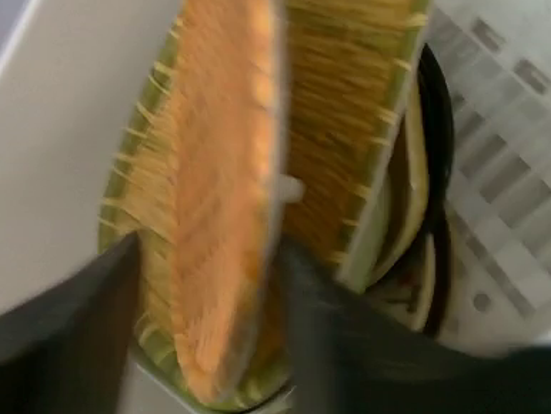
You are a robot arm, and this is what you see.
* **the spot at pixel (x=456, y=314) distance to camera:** 0.27 meters
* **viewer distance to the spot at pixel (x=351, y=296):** 0.10 meters
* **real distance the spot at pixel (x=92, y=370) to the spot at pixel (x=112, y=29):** 0.26 meters
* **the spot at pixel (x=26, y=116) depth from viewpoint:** 0.32 meters
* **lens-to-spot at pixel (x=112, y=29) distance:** 0.30 meters
